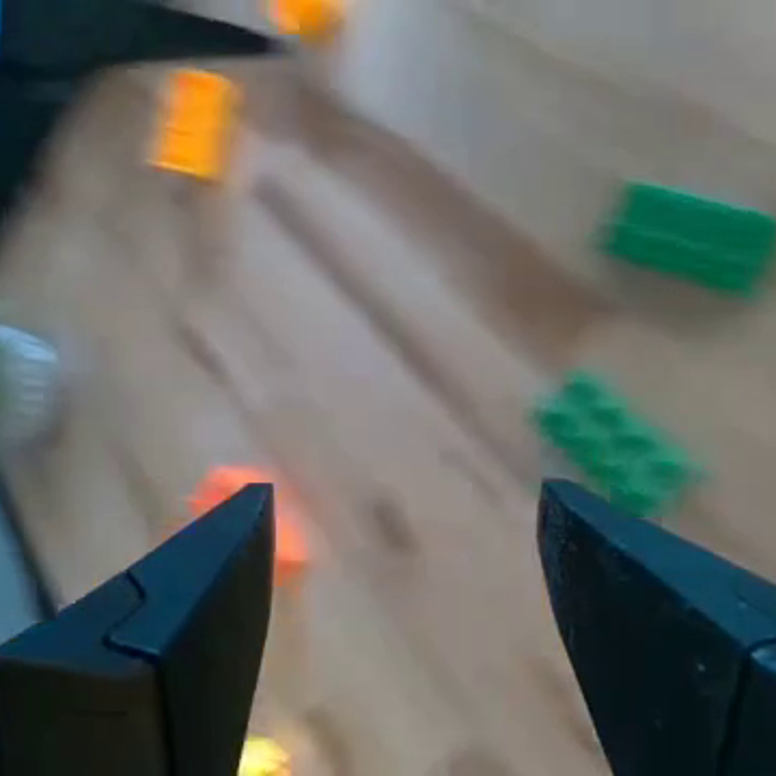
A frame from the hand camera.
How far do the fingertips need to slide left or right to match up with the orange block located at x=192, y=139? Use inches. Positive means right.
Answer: -4.4
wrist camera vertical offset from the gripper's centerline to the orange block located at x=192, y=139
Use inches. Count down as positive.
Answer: -1.9
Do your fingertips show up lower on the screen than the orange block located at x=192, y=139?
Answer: yes
